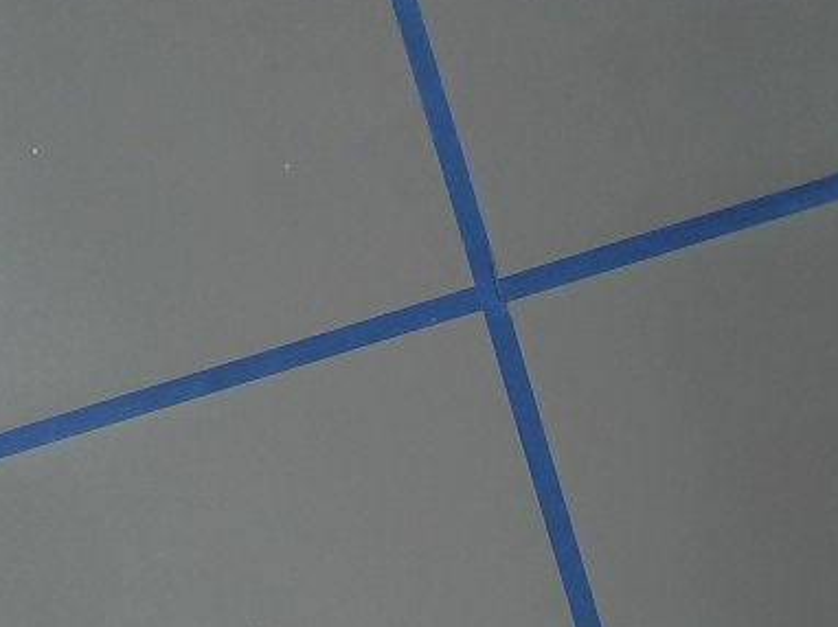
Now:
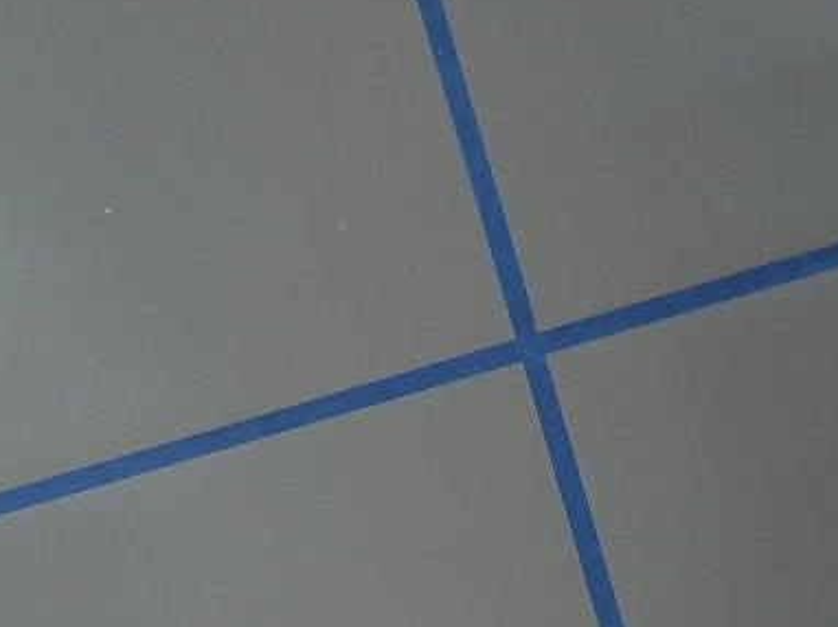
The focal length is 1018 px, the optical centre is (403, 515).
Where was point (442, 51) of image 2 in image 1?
out of view
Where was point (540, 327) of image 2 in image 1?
[501, 274]
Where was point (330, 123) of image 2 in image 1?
[273, 53]
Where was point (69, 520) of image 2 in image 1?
[3, 485]
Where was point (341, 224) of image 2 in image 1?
[287, 163]
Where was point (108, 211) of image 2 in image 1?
[37, 151]
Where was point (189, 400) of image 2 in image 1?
[128, 354]
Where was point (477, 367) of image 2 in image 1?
[434, 316]
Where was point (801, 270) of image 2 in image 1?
[779, 210]
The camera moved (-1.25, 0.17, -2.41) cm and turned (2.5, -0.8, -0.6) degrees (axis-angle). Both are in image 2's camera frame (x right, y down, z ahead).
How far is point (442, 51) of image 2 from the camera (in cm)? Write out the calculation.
Same point in image 1: out of view, so can't triangulate
Estimated depth ≈ 42.7 cm
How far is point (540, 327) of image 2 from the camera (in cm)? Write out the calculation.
Same point in image 1: (501, 274)
Lens distortion: small
Without the rotation = (501, 274) rotated by (-2.5, 0.8, 0.6) degrees = (517, 321)
Disparity in x = 517 − 540 = -23 px
Pixels from centre = 517 − 403 = 114 px
Depth = (focal length × move right − pixels from centre × move ahead) ÷ disparity = (1018 × (-1.25) − 114 × (-2.41)) ÷ (-23) = (-1272.5 − (-274.74)) ÷ (-23) = -997.76 ÷ (-23) = 43.4 cm
